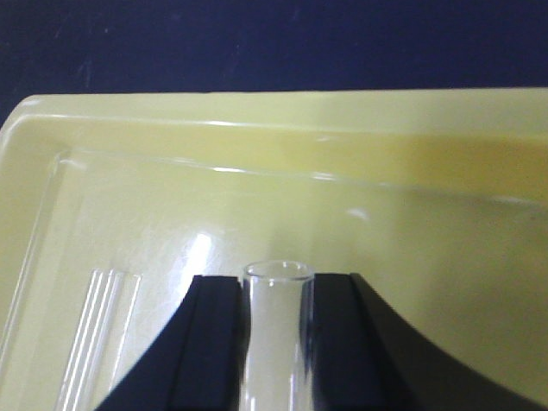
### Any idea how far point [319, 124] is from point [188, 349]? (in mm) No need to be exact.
91 mm

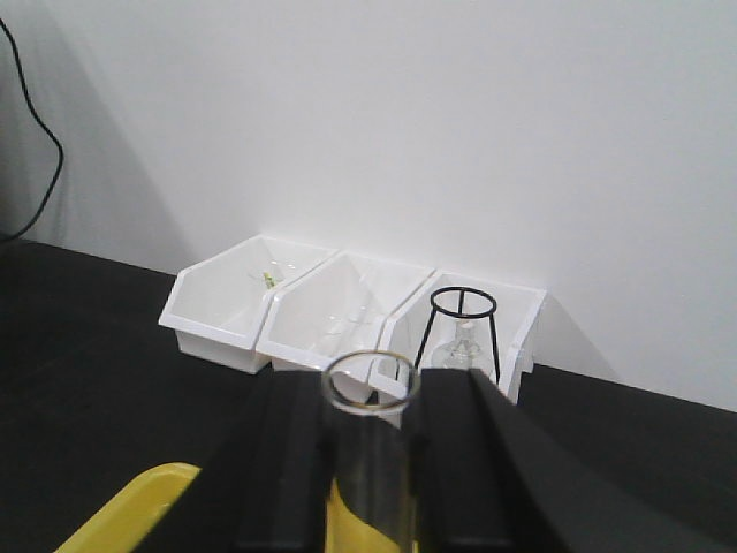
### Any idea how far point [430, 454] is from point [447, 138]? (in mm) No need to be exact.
711 mm

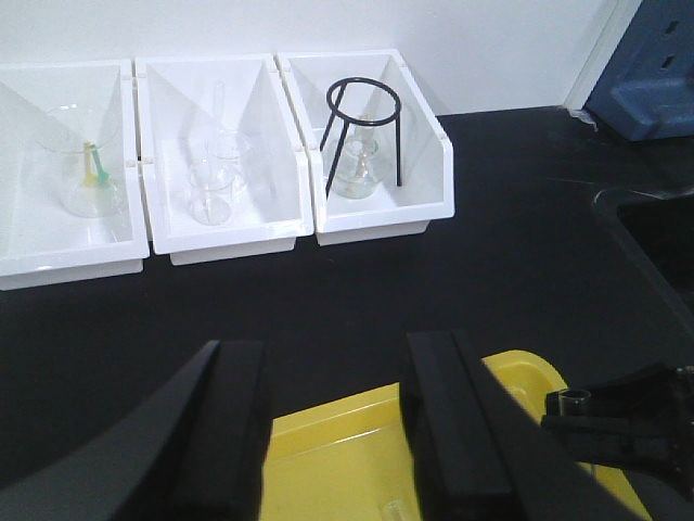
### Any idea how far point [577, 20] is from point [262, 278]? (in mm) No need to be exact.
548 mm

